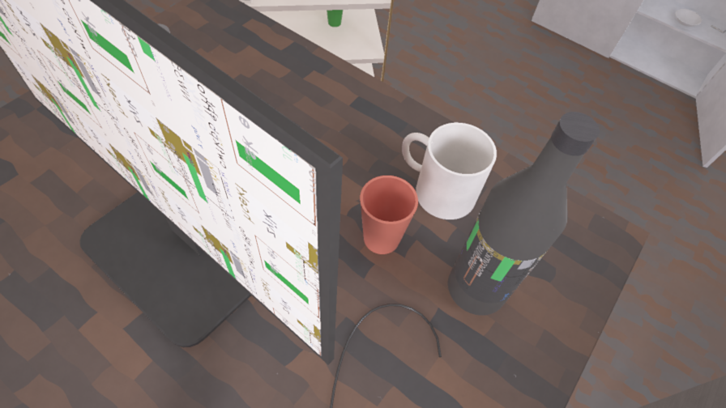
the cup at <388, 207> compared to the bottle at <519, 221>, nearer:
The bottle.
the monitor at <187, 172> distance from lens:
14.3 in.
camera-nearest of the point at <490, 92> and the mug at <456, 156>:
The mug at <456, 156>.
